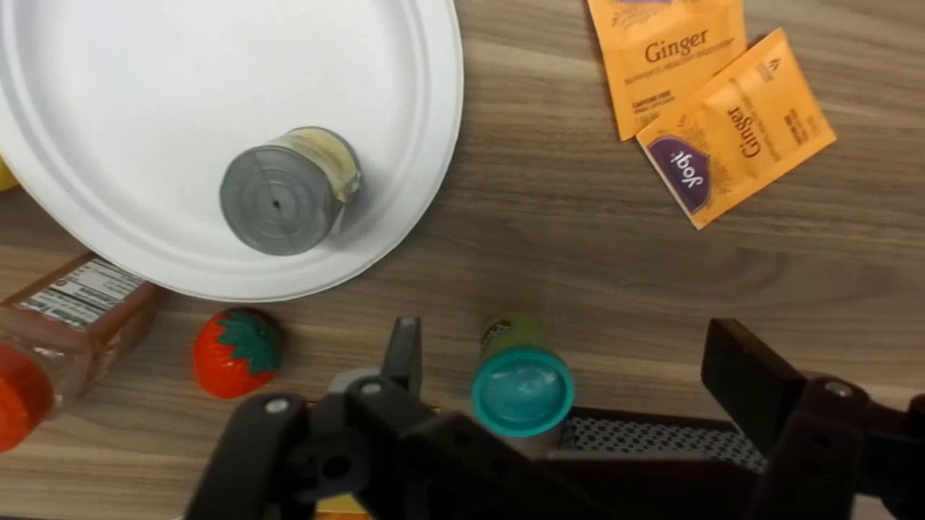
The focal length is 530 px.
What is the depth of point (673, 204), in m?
0.281
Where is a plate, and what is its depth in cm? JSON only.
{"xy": [152, 85], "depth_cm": 25.1}
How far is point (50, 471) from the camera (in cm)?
34.3
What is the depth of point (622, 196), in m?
0.279
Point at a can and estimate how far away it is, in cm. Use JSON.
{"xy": [290, 183], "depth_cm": 20.6}
